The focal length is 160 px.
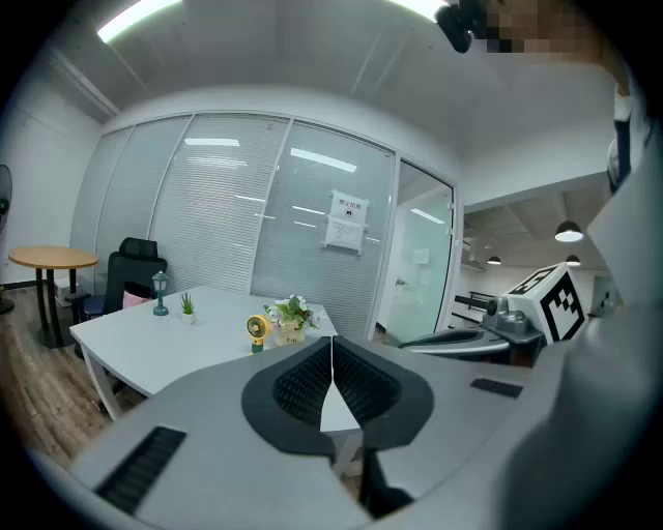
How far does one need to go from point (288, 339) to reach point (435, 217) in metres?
2.17

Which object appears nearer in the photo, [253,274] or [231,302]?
[231,302]

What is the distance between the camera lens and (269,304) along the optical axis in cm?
100.3

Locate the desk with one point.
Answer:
[155, 336]

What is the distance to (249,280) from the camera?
1.12 m

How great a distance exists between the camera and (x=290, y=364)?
68mm

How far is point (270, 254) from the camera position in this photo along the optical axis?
117.0 centimetres

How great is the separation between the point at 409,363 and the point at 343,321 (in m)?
1.34

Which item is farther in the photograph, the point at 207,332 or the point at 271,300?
the point at 271,300

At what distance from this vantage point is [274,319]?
1.680 feet

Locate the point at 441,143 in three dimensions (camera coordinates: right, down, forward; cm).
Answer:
(154.6, -167.9, 158.2)

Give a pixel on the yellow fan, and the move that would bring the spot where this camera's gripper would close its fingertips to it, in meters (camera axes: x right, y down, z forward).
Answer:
(255, 331), offset (-0.246, 0.163, 0.330)

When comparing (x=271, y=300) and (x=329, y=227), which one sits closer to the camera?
(x=271, y=300)

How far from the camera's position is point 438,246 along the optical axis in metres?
1.75

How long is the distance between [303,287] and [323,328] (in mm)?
511

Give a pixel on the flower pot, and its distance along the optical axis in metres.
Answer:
[291, 317], 0.515 metres

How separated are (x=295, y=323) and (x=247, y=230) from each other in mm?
907

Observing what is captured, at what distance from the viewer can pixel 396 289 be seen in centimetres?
220.0

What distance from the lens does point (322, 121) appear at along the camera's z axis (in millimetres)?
1194

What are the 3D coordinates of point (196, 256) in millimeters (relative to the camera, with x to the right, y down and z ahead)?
(-1079, -57, 1024)
